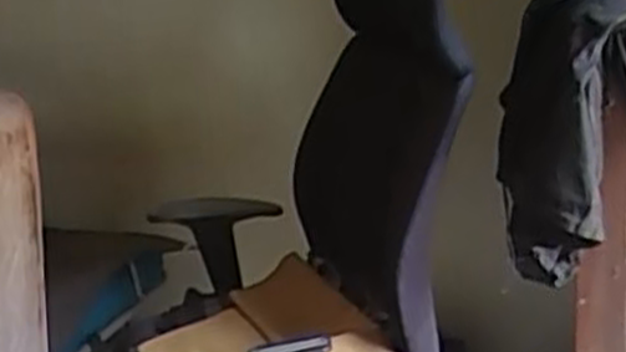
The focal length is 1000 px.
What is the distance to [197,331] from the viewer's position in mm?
1835

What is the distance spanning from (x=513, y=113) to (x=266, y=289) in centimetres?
63.6

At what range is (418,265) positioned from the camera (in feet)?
5.265

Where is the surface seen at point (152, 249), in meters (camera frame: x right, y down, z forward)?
(-0.375, 0.172, 2.350)

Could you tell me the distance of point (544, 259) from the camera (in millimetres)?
1615

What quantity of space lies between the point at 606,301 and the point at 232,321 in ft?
2.255

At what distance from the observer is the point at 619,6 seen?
1416 mm

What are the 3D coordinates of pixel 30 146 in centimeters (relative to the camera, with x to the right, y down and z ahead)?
(-48.6, -5.1, 173.7)

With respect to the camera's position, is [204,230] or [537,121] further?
[204,230]

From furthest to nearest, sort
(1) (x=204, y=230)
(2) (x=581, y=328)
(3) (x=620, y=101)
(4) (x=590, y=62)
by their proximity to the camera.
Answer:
(1) (x=204, y=230) → (2) (x=581, y=328) → (3) (x=620, y=101) → (4) (x=590, y=62)

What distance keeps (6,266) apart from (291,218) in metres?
0.559

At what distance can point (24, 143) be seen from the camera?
1.707 m

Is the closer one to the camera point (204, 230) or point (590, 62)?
point (590, 62)

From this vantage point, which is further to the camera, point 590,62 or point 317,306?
point 317,306

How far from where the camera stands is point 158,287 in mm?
2304

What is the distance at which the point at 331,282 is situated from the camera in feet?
6.579

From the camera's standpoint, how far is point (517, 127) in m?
1.614

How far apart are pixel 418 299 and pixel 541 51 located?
0.442m

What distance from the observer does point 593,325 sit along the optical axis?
1.736 metres

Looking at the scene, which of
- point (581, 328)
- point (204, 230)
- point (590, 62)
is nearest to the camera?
point (590, 62)

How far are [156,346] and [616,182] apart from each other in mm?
843

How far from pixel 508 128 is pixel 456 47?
0.160m

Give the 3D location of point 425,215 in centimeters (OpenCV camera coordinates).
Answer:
(17.7, 6.3, 157.0)
